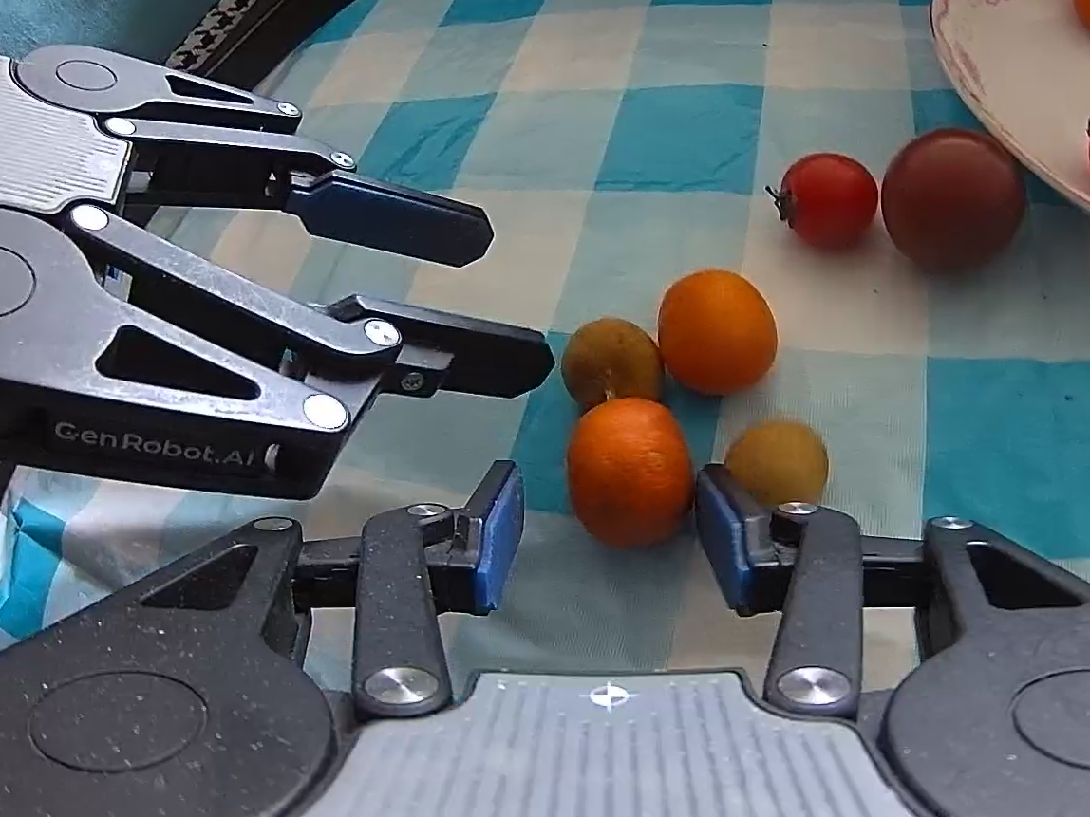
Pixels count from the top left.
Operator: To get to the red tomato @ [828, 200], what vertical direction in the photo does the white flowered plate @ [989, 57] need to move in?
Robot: Down
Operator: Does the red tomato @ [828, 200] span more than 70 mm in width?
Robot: No
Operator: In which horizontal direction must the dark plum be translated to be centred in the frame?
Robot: Left
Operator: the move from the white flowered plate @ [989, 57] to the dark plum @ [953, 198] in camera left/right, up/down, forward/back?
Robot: 45 mm left, 61 mm down, 45 mm back
